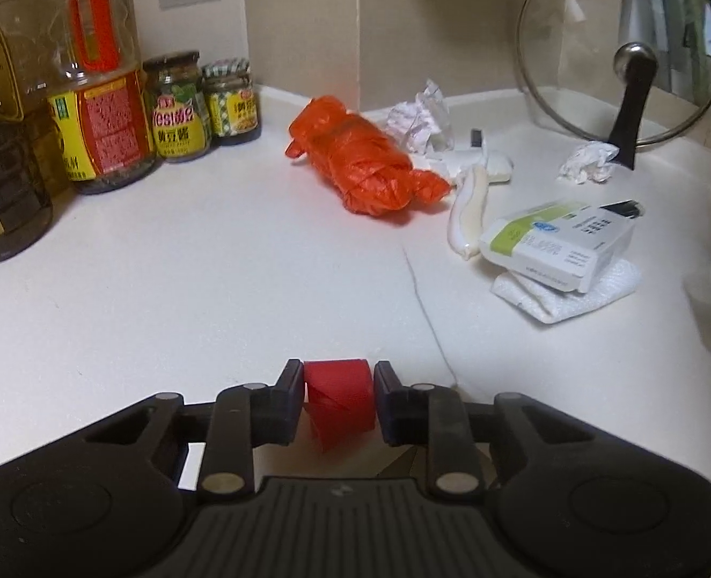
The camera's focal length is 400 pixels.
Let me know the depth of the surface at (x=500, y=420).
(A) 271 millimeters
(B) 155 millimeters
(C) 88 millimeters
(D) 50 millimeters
C
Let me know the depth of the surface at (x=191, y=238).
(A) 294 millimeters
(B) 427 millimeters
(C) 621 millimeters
A
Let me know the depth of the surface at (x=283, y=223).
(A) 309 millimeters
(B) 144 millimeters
A
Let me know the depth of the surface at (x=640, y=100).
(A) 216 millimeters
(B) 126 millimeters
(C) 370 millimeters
C
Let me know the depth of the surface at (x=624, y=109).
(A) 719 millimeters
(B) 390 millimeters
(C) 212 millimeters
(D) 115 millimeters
B
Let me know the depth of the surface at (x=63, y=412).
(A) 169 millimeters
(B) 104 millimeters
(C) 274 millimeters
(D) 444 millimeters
A
